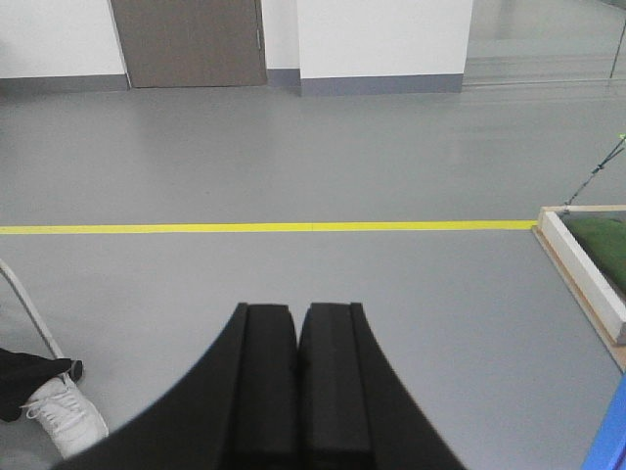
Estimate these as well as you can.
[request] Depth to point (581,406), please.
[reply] About 108 centimetres.
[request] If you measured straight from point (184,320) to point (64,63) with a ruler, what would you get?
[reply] About 249 centimetres.
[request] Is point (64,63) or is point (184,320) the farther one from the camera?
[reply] Point (64,63).
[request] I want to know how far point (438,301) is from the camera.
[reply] About 138 centimetres.
